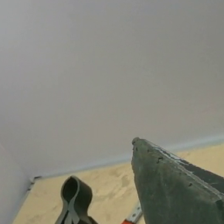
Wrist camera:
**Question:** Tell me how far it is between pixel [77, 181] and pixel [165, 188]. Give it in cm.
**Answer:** 48.9

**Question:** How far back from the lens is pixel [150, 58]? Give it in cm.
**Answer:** 82.6

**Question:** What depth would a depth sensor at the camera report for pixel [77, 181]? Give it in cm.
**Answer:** 59.8

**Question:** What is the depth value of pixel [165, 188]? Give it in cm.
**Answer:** 12.5

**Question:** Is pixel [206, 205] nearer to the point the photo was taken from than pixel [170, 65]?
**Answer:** Yes.

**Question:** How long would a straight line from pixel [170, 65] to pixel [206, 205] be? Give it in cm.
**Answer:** 74.5

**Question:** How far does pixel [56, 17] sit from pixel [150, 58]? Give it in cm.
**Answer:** 24.5

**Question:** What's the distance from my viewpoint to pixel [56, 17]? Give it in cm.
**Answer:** 81.7

